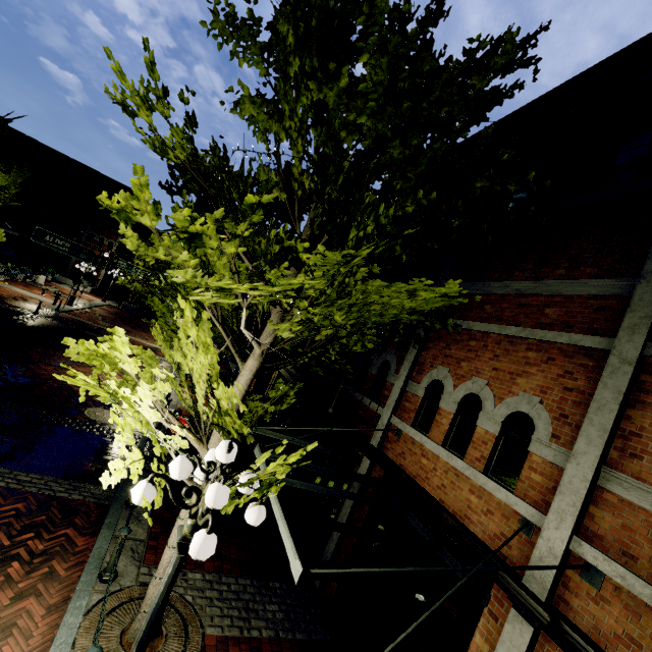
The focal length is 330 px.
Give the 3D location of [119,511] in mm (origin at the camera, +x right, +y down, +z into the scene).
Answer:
(-4484, 4041, 7086)

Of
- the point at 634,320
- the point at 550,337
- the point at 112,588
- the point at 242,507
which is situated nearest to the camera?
the point at 634,320

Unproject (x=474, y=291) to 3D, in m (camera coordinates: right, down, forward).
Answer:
(3.18, -0.73, 7.00)

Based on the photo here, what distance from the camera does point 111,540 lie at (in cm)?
632

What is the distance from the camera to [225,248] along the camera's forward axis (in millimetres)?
2674

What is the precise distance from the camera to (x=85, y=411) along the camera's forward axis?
10.9 meters

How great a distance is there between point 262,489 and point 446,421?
412 centimetres

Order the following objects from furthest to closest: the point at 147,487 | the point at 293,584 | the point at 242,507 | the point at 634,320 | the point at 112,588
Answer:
1. the point at 242,507
2. the point at 293,584
3. the point at 112,588
4. the point at 634,320
5. the point at 147,487

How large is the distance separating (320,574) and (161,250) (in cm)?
445

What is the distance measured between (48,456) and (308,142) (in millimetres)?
9493

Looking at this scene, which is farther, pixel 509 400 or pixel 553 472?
pixel 509 400

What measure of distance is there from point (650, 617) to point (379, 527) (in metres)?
4.64

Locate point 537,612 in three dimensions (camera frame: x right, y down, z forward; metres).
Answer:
(2.39, 3.25, 3.69)

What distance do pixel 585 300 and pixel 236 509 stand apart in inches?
367

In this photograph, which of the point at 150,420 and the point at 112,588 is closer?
the point at 150,420

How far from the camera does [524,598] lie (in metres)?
3.83

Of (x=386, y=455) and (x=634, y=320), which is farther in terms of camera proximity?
(x=386, y=455)

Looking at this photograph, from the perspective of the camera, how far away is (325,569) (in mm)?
3479

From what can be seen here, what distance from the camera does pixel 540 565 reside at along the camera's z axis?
3682 millimetres

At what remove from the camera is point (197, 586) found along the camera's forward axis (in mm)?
6137

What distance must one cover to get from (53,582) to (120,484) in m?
2.74

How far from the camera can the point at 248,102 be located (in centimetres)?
439

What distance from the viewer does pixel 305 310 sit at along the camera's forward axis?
4043 millimetres
